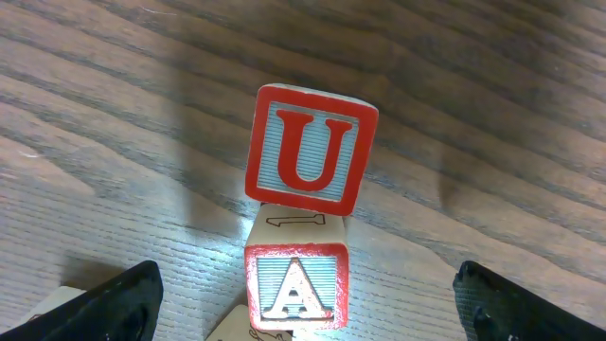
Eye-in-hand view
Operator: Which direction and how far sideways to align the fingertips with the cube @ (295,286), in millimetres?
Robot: 2 to the left
